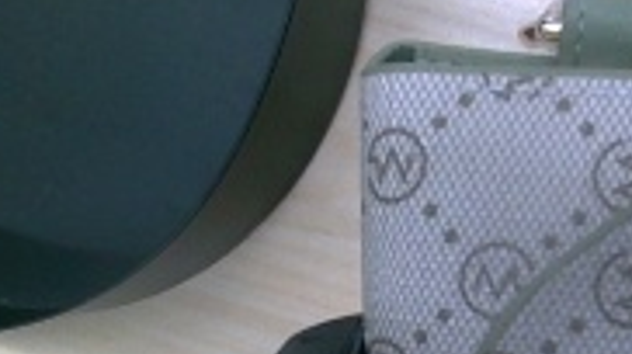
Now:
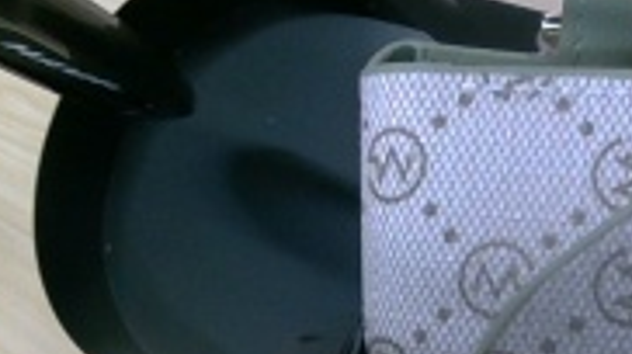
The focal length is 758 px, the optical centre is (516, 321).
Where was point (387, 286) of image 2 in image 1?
moved
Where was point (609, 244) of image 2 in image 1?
moved
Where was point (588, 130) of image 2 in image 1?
moved
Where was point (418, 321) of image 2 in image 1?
moved
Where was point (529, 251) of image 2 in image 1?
moved
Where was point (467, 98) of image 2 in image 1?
moved
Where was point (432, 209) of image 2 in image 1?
moved
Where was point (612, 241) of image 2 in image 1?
moved
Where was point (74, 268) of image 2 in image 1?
out of view
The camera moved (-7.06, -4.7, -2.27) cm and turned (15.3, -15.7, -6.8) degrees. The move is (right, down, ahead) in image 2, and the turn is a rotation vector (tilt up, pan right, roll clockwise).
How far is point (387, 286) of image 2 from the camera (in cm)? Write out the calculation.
In image 1: it moved, so can't triangulate
Depth by eye ≈ 7.9 cm
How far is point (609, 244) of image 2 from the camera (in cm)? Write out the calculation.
In image 1: it moved, so can't triangulate
Depth by eye ≈ 7.3 cm
